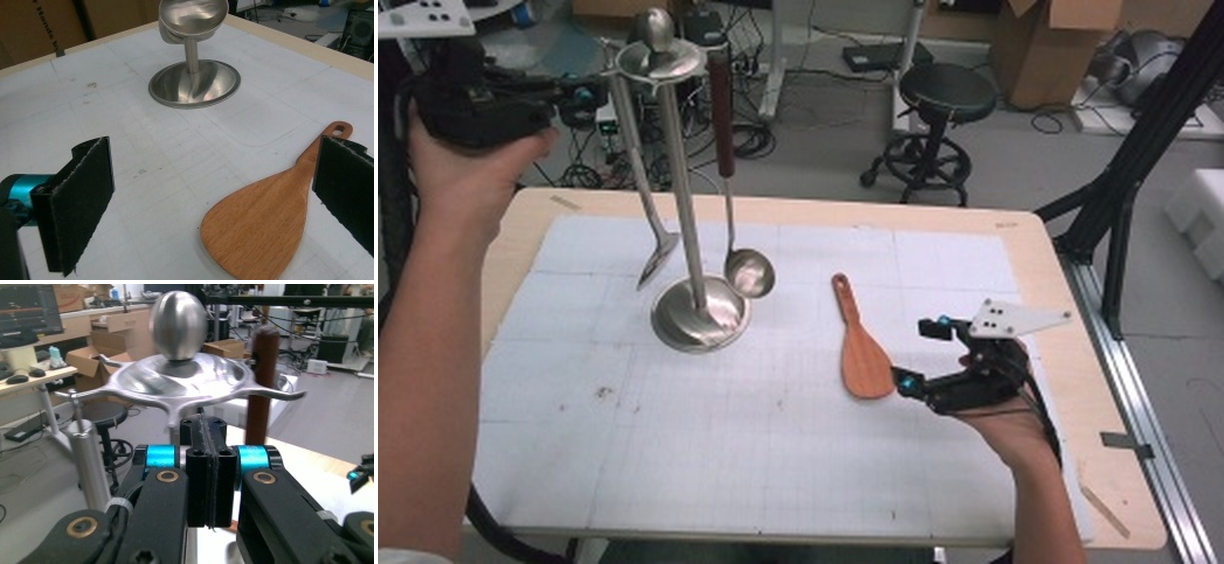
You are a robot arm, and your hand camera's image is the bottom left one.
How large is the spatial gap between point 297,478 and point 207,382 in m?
0.589

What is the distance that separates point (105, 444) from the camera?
4.878 ft

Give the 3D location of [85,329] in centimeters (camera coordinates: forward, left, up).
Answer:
(255.1, 103.8, 97.7)

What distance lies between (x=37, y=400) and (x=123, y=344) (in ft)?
3.080

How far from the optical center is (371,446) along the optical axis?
6.017 ft

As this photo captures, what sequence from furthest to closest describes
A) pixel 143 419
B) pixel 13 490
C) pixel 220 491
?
pixel 143 419 → pixel 13 490 → pixel 220 491

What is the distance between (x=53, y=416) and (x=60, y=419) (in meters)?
0.438

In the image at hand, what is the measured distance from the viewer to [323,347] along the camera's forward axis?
130.92 inches

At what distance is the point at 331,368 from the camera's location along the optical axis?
11.004 feet

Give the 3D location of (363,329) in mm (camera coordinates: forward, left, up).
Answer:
(3393, -2301, 1234)

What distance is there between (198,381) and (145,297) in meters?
3.556

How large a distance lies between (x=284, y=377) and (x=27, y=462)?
88.11 inches

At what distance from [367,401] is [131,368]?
2940 mm

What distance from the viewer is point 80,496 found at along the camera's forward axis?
56.83 inches

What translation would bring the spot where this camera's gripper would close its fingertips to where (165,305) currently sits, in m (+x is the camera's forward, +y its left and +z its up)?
(0.019, 0.016, 0.070)

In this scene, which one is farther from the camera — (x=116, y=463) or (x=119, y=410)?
(x=116, y=463)

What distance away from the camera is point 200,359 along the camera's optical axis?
152mm

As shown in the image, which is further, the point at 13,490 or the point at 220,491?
the point at 13,490

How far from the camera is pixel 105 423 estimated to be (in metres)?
1.334

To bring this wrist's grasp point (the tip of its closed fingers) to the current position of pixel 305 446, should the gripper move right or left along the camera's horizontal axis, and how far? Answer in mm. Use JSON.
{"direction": "right", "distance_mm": 845}

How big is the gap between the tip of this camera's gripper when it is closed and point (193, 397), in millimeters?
20

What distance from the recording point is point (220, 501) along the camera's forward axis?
0.278 ft

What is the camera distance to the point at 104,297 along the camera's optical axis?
9.403 ft

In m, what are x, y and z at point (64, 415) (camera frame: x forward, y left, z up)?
(2.328, 1.145, 0.082)

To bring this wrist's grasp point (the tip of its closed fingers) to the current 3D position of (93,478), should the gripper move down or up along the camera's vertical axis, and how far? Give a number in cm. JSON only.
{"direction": "down", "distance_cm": 2.4}

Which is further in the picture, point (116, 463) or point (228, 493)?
point (116, 463)

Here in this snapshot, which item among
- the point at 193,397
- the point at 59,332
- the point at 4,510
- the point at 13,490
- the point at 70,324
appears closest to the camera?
the point at 193,397
